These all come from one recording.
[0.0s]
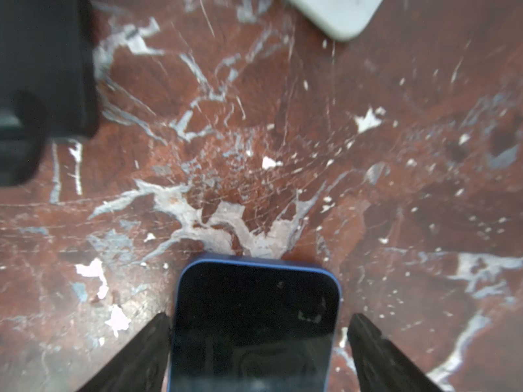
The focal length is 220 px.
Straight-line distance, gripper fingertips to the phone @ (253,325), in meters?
Around 0.003 m
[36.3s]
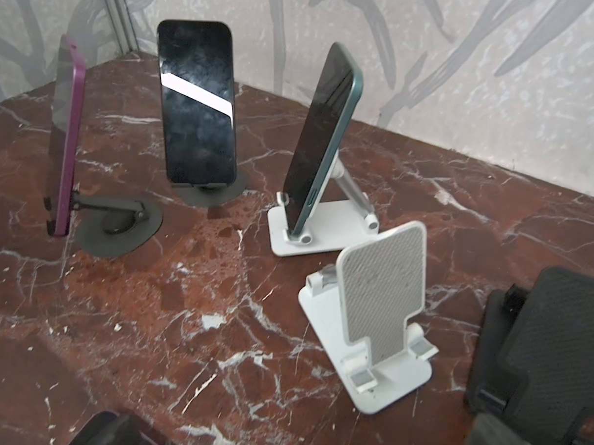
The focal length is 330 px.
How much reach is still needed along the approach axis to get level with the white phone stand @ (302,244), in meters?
Around 0.223 m
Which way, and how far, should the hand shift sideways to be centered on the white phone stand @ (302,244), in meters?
0.003 m left
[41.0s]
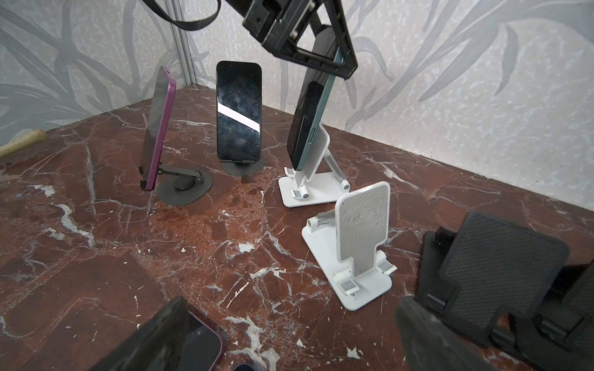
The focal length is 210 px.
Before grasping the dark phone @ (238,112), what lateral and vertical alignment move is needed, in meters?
0.086 m left and 0.037 m up
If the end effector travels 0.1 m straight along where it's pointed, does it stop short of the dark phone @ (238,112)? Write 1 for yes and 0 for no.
1
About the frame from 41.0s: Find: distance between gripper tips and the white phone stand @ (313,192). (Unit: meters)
Around 0.249 m
